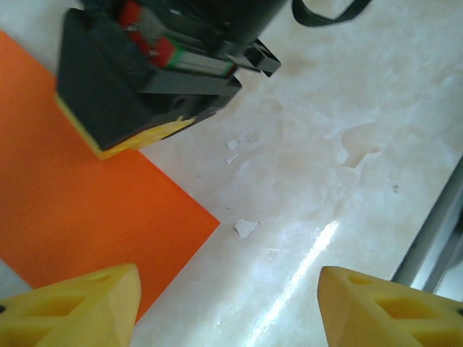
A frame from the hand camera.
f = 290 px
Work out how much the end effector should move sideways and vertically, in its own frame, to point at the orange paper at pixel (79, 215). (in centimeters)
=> left by 9.0, then down by 2.4
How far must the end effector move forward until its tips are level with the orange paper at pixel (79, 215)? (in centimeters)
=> 7.3
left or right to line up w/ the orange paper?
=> left
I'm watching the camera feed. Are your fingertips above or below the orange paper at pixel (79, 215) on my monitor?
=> below
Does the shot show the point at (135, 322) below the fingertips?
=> yes
